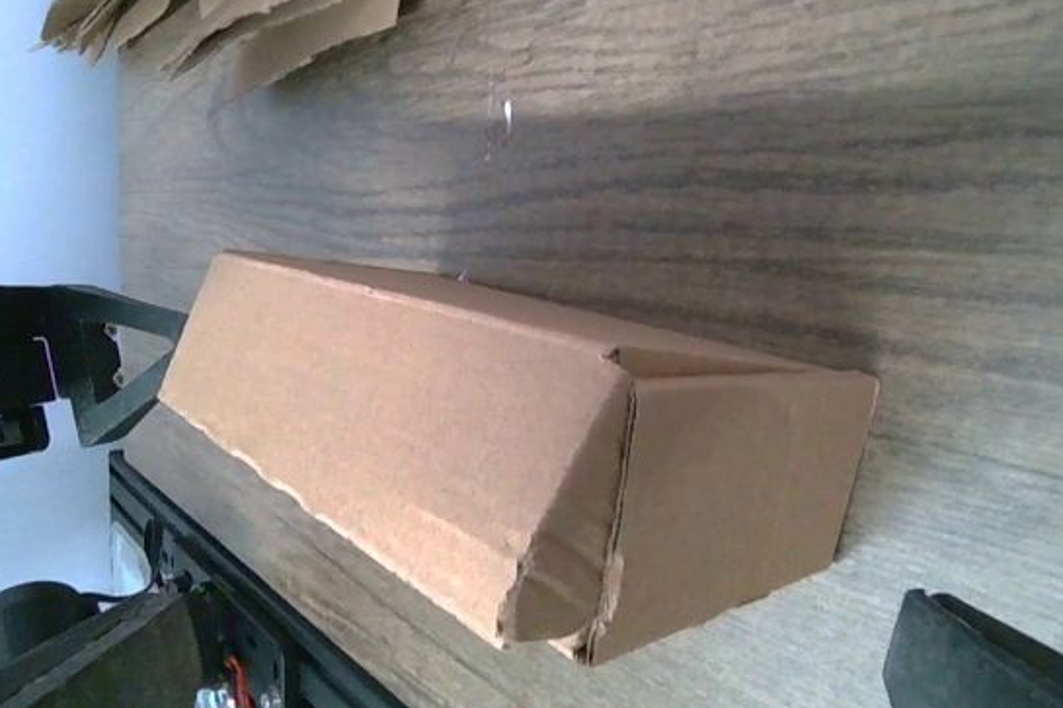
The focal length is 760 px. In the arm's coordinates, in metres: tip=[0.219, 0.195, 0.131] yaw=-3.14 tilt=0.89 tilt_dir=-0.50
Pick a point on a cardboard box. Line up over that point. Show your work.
Cardboard box: pixel (588, 480)
Where the gripper would land: (926, 494)
Error right in the image ≈ -0.015 m
Error up in the image ≈ 0.014 m
Image right, in the arm's axes = (cos(yaw), sin(yaw)) = (cos(-3.14), sin(-3.14)) = (-1.000, -0.002)
Image up, in the arm's axes = (-sin(yaw), cos(yaw)) = (0.002, -1.000)
Move = error right × image right + error up × image up = -0.015 × (-1.000, -0.002) + 0.014 × (0.002, -1.000) = (0.015, -0.014) m
New position = tip + move = (0.219, 0.195) + (0.015, -0.014) = (0.234, 0.181) m
Length of the move = √(0.015² + (-0.014)²) = 0.021 m
Lined up already (within 0.02 m)? 0.021 ≥ 0.02, so no
